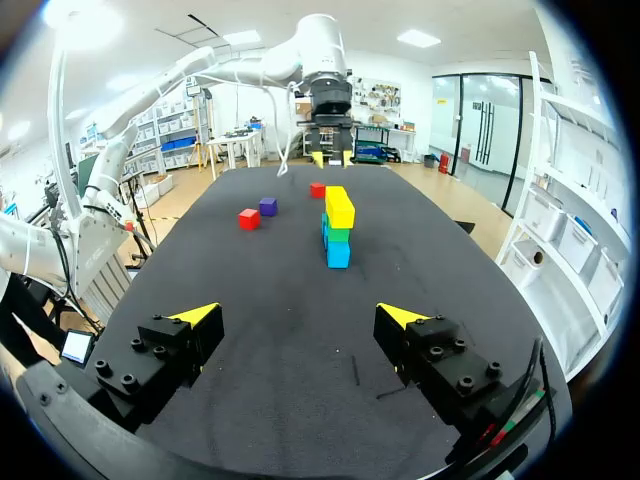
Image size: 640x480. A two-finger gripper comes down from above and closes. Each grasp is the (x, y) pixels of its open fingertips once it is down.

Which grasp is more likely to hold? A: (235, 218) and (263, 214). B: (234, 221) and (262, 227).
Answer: B

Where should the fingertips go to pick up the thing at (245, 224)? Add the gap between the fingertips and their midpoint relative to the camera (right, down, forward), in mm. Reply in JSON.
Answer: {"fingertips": [[235, 225], [265, 220]], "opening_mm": 61, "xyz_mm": [-112, -20, 414]}

